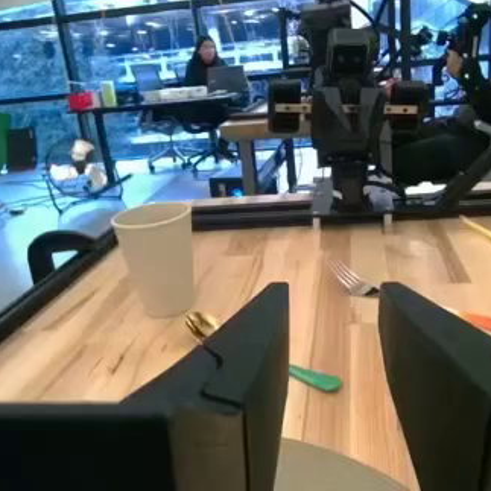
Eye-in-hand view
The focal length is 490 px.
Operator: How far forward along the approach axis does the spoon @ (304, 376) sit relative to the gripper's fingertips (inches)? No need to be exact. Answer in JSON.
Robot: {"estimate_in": 10}
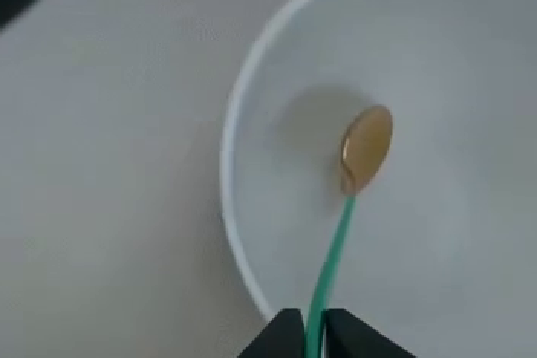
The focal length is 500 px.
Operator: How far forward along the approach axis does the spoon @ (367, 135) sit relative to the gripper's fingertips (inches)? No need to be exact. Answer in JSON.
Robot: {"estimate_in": 5}
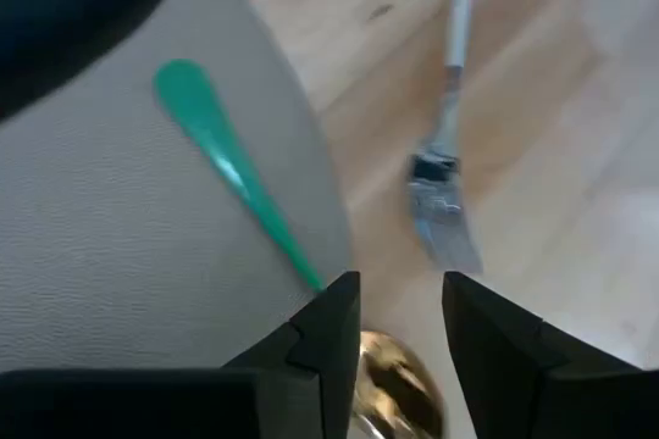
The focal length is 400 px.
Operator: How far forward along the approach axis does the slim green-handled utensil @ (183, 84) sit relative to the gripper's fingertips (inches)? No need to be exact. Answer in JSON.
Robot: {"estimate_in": 2}
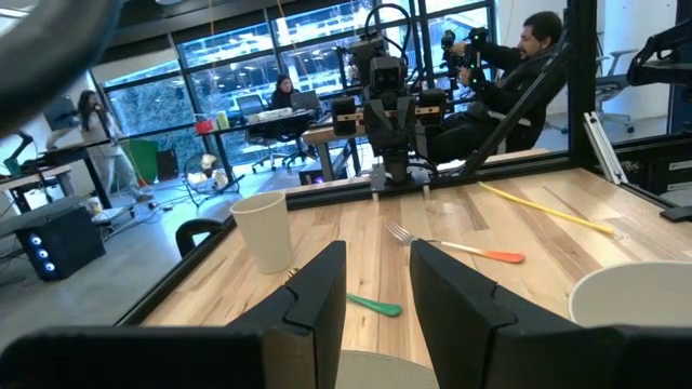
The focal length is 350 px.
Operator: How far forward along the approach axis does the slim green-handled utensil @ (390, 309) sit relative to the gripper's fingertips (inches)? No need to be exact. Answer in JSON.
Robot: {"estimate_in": 9}
